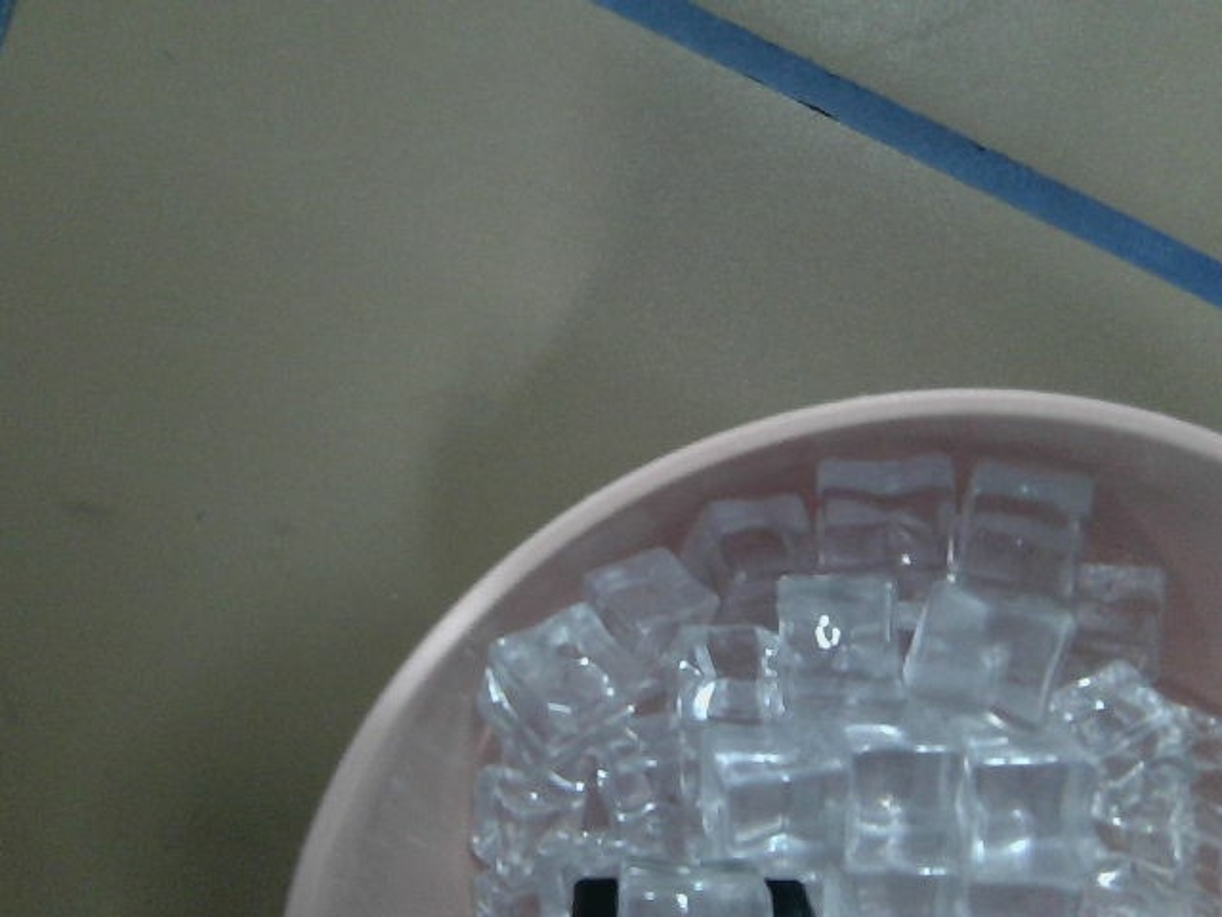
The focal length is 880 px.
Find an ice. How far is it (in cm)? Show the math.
Location: (1024, 514)
Endpoints: (961, 518), (1081, 538)
Size in pixels = sqrt((1081 - 961)^2 + (538 - 518)^2) = 122 px
Physical size ≈ 2.2 cm
Depth = focal length * physical size / size in pixels = 880 * 2.2 / 122 = 15.9 cm
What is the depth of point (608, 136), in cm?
21.7
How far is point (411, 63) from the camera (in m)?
0.22
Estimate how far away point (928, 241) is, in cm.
21.9
